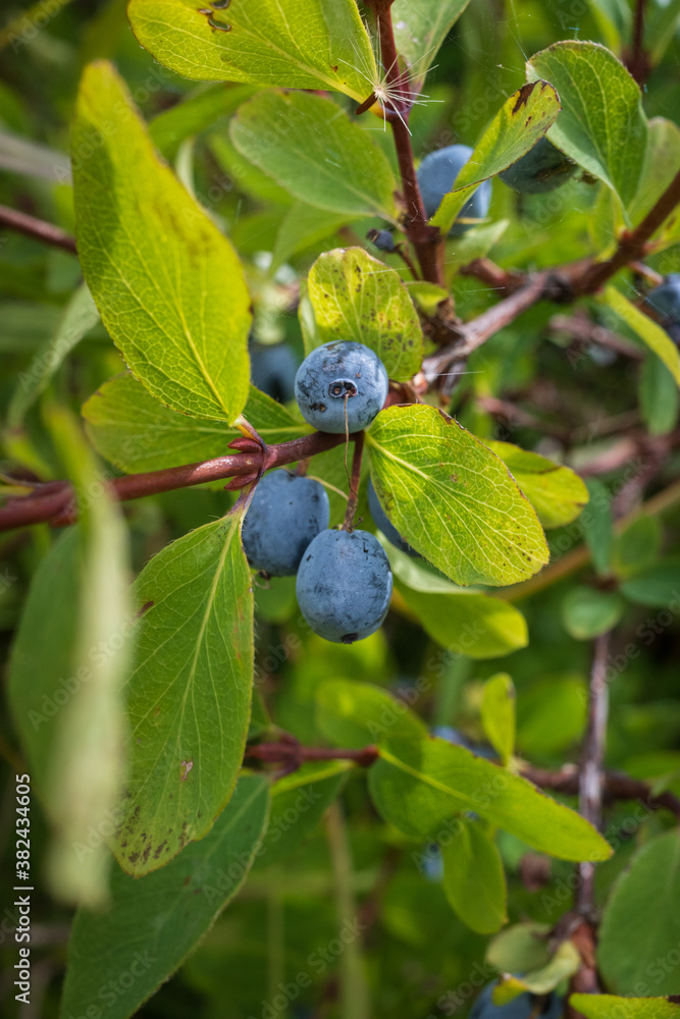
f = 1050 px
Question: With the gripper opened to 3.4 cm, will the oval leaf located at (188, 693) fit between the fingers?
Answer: Yes

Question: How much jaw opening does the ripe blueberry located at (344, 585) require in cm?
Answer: 1.1 cm

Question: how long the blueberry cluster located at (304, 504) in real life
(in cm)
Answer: 3.4 cm

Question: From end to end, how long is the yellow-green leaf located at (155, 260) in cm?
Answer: 3.8 cm

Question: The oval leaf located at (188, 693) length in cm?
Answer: 3.9 cm

